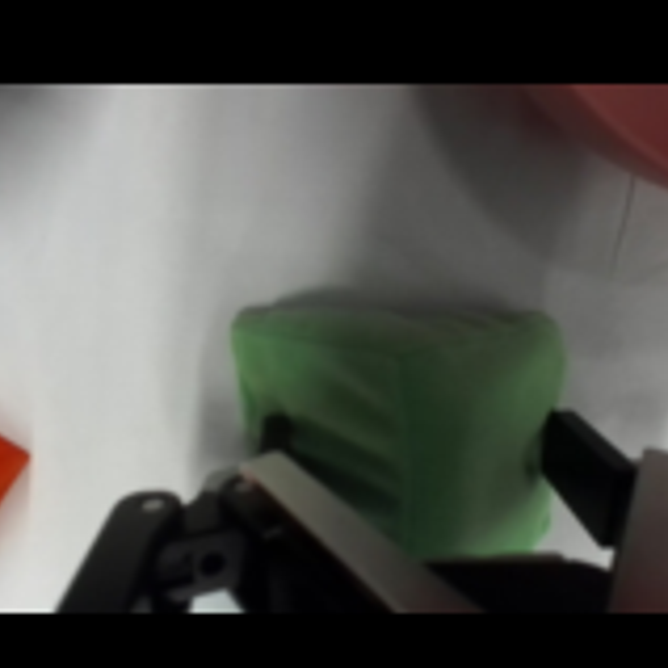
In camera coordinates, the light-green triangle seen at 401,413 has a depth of 12.2 centimeters.
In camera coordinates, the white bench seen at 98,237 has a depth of 15.0 centimeters.
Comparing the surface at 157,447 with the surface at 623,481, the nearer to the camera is the surface at 623,481.
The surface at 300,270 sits 15.4 centimeters from the camera.
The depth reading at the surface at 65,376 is 15.9 centimeters.
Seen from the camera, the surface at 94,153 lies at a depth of 14.5 centimeters.
